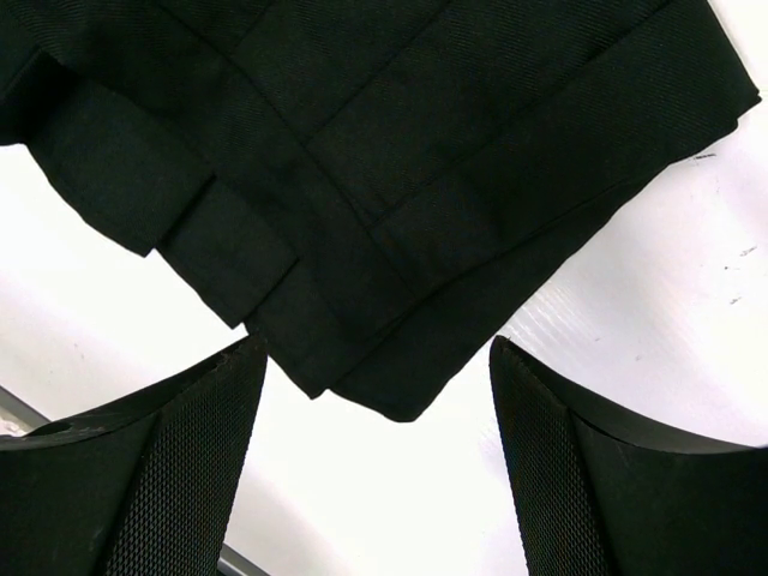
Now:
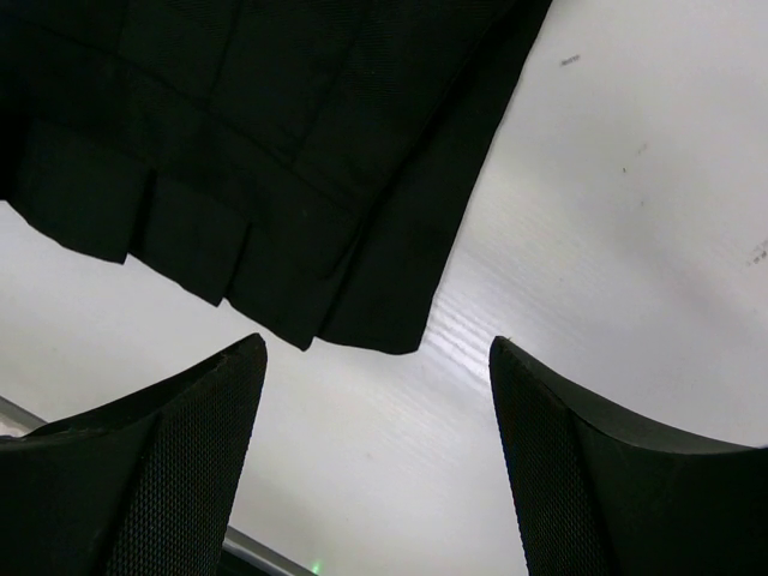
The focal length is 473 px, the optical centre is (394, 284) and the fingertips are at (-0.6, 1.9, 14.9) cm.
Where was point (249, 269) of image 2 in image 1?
[278, 302]
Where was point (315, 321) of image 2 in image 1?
[333, 374]
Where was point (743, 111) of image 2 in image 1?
out of view
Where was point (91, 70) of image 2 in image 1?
[191, 65]
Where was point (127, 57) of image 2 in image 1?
[239, 63]
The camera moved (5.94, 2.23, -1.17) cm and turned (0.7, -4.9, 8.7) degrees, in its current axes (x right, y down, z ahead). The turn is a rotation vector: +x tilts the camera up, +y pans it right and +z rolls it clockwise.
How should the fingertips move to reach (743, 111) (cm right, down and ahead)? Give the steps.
Same point in image 1: out of view, so can't triangulate
Depth by eye ≈ 18.1 cm
Right of the camera ≈ 13.6 cm
Down from the camera ≈ -6.8 cm
From the fingertips = (right, down, depth) - fingertips = (13.6, -6.8, 18.1) - (-0.6, 1.9, 14.9) = (14.2, -8.7, 3.2) cm
Would the fingertips close on that exact spot? no
